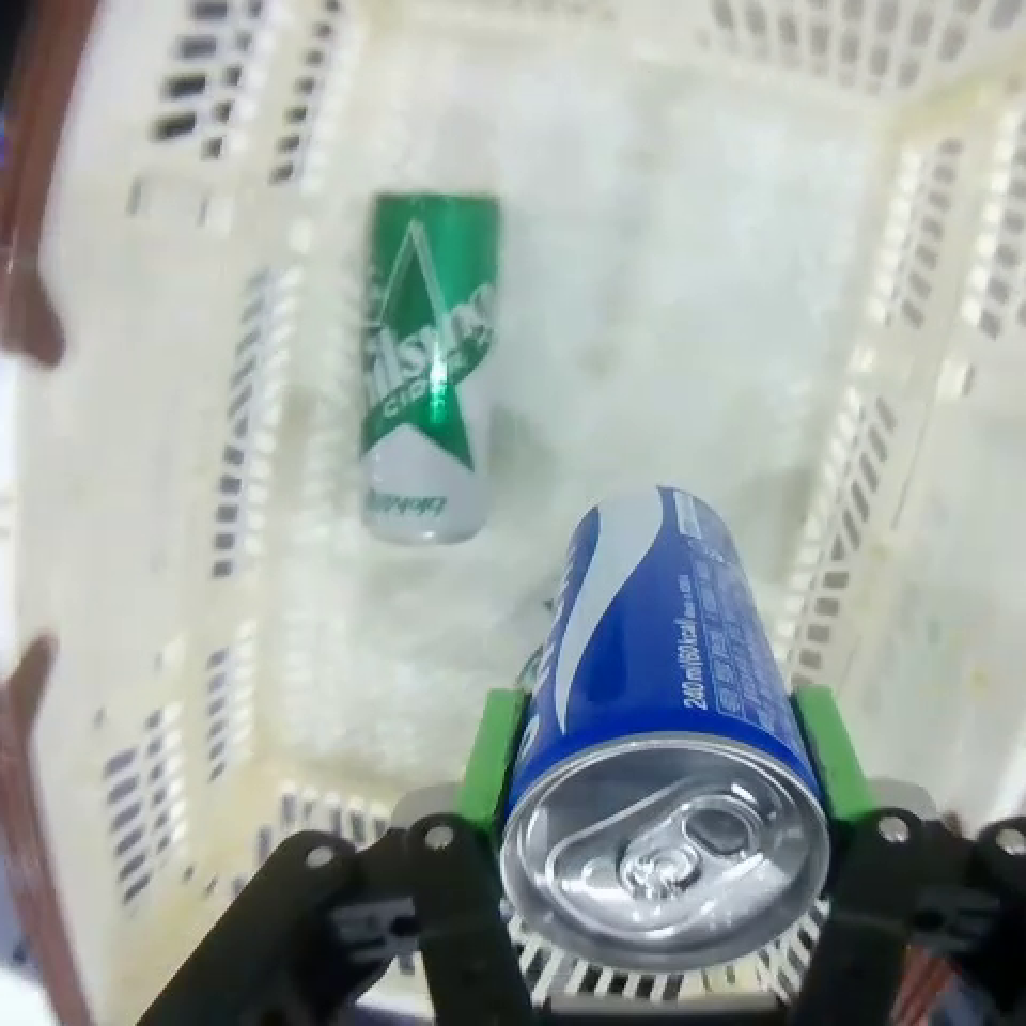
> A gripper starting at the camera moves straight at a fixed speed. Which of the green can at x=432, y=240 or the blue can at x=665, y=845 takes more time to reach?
the green can
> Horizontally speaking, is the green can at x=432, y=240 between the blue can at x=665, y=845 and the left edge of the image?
yes
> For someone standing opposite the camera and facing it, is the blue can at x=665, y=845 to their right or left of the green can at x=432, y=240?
left
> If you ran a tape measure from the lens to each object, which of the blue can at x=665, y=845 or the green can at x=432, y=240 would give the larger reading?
the green can
